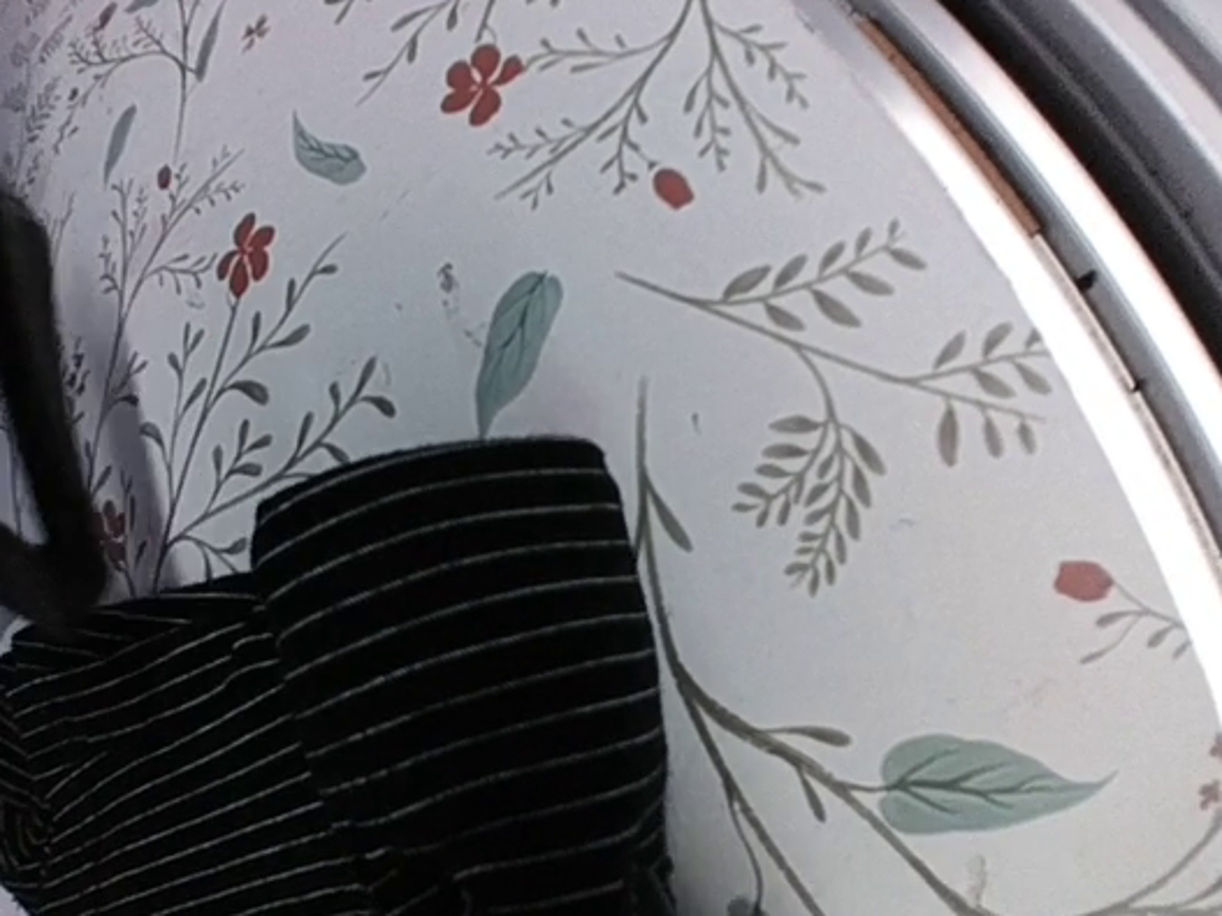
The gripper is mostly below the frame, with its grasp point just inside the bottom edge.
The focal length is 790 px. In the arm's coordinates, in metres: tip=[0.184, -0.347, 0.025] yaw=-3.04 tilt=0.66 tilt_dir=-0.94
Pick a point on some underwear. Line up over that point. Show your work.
Underwear: pixel (439, 652)
Spot straight below the gripper: (550, 901)
Gap right in the picture ≈ -0.012 m
Gap up in the picture ≈ 0.033 m
Picture right, in the arm's axes = (cos(yaw), sin(yaw)) = (cos(-3.04), sin(-3.04)) = (-0.995, -0.101)
Picture up, in the arm's axes = (-sin(yaw), cos(yaw)) = (0.101, -0.995)
Move = gap right × picture right + gap up × picture up = -0.012 × (-0.995, -0.101) + 0.033 × (0.101, -0.995) = (0.015, -0.032) m
Goal = tip + move = (0.184, -0.347) + (0.015, -0.032) = (0.199, -0.379) m
Length of the move = √(0.015² + (-0.032)²) = 0.035 m
Lined up already (within 0.02 m)? 0.035 ≥ 0.02, so no
